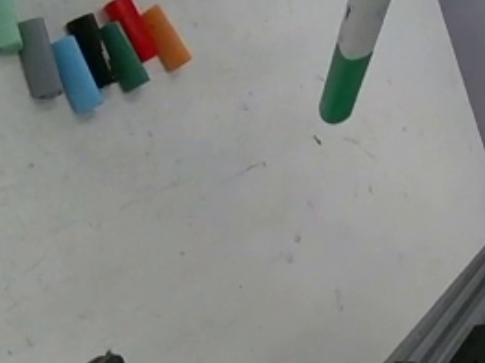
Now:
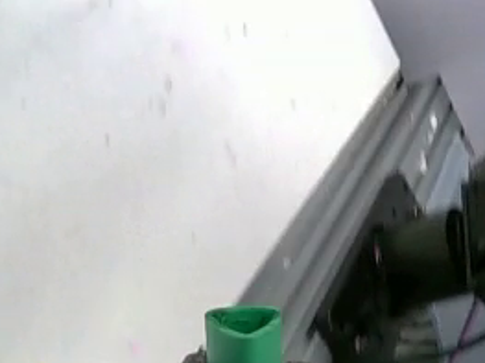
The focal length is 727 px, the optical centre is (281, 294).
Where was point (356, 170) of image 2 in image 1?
[448, 319]
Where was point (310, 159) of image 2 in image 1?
[408, 307]
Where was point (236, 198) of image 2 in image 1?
[337, 340]
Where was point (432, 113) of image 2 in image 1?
out of view
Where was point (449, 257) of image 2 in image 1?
out of view
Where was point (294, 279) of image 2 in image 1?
out of view
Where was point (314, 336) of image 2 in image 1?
out of view
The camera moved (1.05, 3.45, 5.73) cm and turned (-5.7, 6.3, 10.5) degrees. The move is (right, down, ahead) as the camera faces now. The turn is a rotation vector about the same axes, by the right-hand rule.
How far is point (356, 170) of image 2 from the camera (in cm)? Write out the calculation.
Match in image 1: (448, 319)
Lens distortion: small
Corrected for the turn = (448, 319) rotated by (5.7, -6.3, -10.5) degrees = (362, 224)
Parallax in y = 224 − 170 = 54 px
Pixels from centre = 224 − 294 = -70 px
Depth = (focal length × move down − pixels from centre × move ahead) / parallax = (727 × 3.45 − (-70) × 5.73) / 54 = (2508.15 − (-401.1)) / 54 = 2909.25 / 54 = 53.9 cm
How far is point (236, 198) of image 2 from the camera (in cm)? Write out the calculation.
Match in image 1: (337, 340)
Lens distortion: small
Corrected for the turn = (337, 340) rotated by (5.7, -6.3, -10.5) degrees = (258, 264)
Parallax in y = 264 − 198 = 66 px
Pixels from centre = 264 − 294 = -30 px
Depth = (focal length × move down − pixels from centre × move ahead) / parallax = (727 × 3.45 − (-30) × 5.73) / 66 = (2508.15 − (-171.9)) / 66 = 2680.05 / 66 = 40.6 cm
